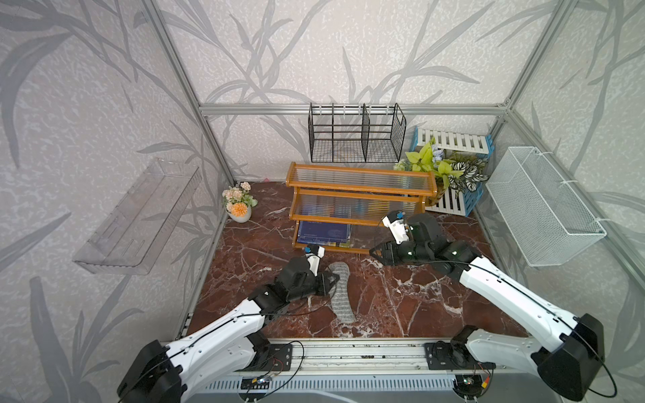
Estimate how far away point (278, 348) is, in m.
0.76
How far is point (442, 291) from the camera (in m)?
0.89
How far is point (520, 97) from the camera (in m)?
0.91
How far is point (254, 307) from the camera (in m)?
0.56
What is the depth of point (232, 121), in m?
1.02
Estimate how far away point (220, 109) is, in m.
0.96
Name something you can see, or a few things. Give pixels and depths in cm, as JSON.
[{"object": "orange wooden three-tier bookshelf", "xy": [333, 208], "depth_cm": 107.6}, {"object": "flower bouquet in white pot", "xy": [238, 201], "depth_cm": 99.9}, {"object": "black wire mesh organizer", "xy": [349, 133], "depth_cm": 107.2}, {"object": "black white variegated plant", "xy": [471, 166], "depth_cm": 91.3}, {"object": "aluminium base rail", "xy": [382, 358], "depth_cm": 76.2}, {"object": "white blue wooden crate", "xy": [461, 202], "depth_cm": 112.9}]
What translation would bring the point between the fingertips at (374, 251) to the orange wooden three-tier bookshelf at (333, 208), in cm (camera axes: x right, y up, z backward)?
-13.6, 12.3, -31.7
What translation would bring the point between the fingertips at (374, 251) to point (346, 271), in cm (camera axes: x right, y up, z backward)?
-8.5, -8.1, -6.2
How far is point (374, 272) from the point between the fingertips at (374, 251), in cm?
20.9
